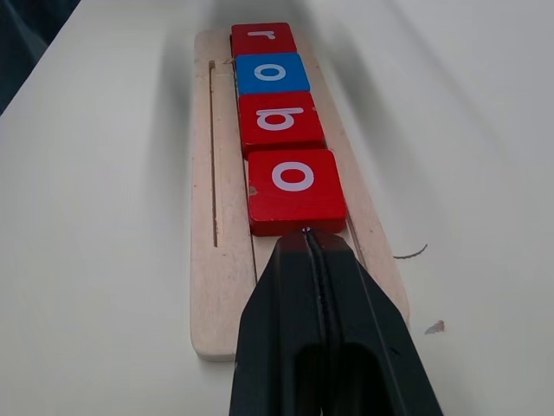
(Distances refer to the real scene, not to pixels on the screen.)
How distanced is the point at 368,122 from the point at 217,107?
0.069m

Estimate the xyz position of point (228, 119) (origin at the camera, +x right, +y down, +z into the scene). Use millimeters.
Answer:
(-19, -37, 143)

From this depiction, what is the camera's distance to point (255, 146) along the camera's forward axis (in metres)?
0.123

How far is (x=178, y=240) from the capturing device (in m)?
0.126

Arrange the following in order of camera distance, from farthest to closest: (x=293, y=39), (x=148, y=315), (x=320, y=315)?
(x=293, y=39) → (x=148, y=315) → (x=320, y=315)

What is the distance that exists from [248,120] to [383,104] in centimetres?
7.5

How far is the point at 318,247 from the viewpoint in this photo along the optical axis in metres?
0.076

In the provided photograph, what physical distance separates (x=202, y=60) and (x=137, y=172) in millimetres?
67

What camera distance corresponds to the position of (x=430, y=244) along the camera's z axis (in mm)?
119

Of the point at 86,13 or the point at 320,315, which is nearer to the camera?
the point at 320,315

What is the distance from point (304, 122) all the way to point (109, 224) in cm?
8.4

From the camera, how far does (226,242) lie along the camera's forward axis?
0.358 feet

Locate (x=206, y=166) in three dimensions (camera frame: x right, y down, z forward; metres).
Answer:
(-0.025, -0.015, 0.128)

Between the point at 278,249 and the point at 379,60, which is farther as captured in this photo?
the point at 379,60

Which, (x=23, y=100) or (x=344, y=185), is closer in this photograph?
(x=344, y=185)

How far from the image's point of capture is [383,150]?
0.148 m

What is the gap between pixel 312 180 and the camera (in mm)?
112

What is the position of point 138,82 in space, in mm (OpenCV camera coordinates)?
(-71, -66, 180)

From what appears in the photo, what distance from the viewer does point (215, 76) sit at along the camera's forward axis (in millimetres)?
162

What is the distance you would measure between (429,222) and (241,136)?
7.6 cm

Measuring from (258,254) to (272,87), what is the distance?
75 millimetres

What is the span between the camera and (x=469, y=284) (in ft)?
0.363

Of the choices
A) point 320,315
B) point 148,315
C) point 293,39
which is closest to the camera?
point 320,315
